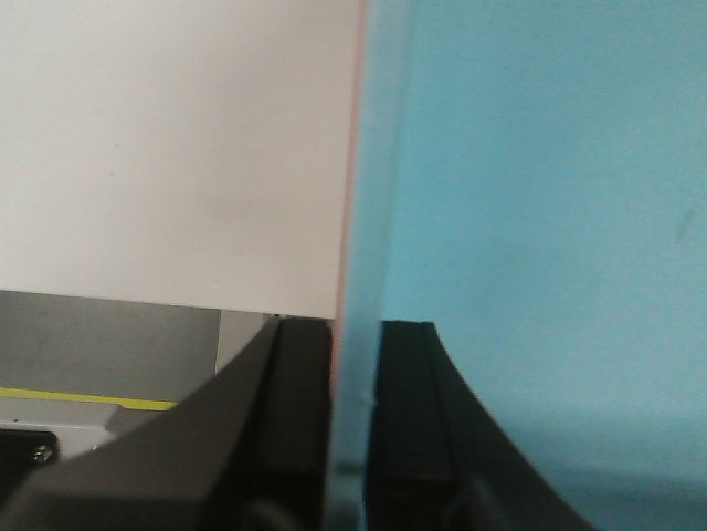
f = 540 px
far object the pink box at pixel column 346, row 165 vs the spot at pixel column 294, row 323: The pink box at pixel column 346, row 165.
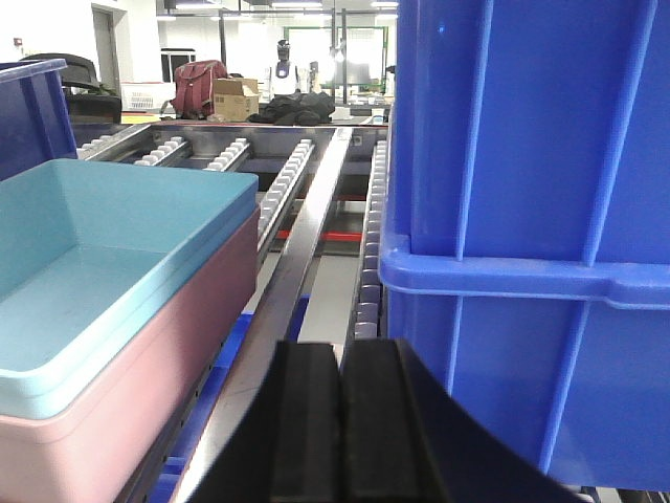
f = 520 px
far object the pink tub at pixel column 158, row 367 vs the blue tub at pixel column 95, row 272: The blue tub.
